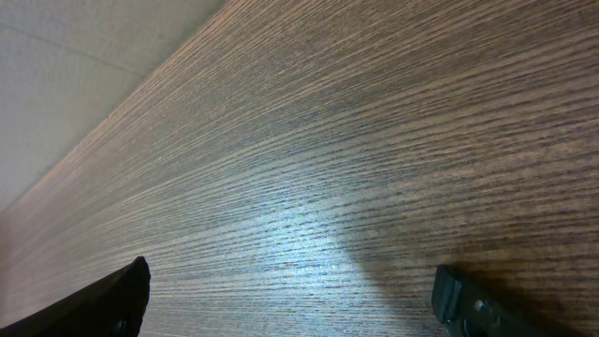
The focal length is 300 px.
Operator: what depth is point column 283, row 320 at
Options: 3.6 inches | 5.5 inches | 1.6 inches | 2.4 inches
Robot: 5.5 inches
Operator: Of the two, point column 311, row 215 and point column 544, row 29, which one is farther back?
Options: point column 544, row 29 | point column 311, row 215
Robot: point column 311, row 215
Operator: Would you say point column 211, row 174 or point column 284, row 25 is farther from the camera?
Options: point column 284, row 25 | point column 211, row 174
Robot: point column 211, row 174
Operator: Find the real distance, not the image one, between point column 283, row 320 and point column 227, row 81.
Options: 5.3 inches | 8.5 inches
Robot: 5.3 inches
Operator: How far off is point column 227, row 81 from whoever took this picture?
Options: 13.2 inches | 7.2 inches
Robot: 7.2 inches
